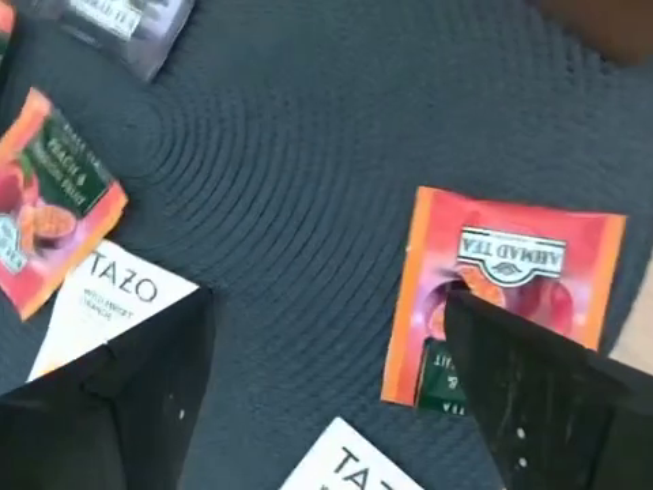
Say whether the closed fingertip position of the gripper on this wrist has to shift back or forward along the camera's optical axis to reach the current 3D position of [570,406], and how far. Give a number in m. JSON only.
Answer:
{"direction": "back", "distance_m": 0.040}

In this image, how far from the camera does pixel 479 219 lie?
0.478 feet

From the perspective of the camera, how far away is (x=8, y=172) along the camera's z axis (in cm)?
17.6

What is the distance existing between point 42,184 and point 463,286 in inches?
6.67

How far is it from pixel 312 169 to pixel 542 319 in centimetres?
8.9

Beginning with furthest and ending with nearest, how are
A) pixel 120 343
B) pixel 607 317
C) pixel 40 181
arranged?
pixel 40 181
pixel 607 317
pixel 120 343

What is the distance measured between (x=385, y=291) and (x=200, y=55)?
0.112 m

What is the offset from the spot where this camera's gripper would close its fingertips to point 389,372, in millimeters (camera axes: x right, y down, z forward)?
(19, 25, 41)

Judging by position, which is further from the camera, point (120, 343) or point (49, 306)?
point (49, 306)

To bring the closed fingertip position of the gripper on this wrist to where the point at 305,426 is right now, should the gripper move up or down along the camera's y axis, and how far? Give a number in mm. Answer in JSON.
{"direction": "down", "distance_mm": 47}

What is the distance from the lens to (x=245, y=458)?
162 mm

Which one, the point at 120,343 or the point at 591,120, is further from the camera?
the point at 591,120

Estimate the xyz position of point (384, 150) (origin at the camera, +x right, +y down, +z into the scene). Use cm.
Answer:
(1.9, -3.2, 15.3)

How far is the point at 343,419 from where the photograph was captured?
0.508 ft

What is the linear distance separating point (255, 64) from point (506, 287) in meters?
0.117

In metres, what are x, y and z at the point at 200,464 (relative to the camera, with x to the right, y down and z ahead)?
(-0.048, 0.084, 0.165)

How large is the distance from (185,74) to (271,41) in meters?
0.035

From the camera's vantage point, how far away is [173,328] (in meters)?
0.076

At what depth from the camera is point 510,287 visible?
14.4cm

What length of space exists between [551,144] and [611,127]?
1.7cm

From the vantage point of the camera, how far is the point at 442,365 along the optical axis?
5.82 inches

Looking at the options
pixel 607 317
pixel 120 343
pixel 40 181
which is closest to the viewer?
pixel 120 343

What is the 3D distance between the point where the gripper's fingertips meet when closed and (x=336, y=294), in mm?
47

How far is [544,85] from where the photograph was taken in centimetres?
14.4

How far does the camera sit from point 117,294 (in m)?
0.169

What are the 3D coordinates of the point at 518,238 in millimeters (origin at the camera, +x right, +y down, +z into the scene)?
(60, -2, 144)
